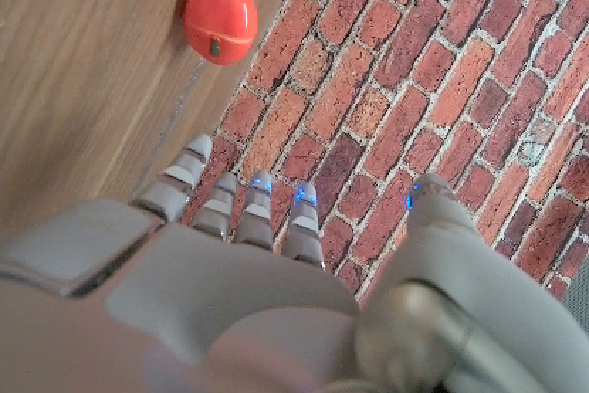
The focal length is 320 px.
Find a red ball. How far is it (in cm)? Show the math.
Position in the image: (220, 12)
Opposite edges: (183, 21), (256, 21)
Apparent span = 256 - 183 = 73 px
Actual span ≈ 5.4 cm
Distance = focal length · actual span / apparent span = 320 · 5.4 / 73 = 23.7 cm
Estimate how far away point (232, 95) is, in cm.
58.9
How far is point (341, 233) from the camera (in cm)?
64.1
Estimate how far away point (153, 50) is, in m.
0.233
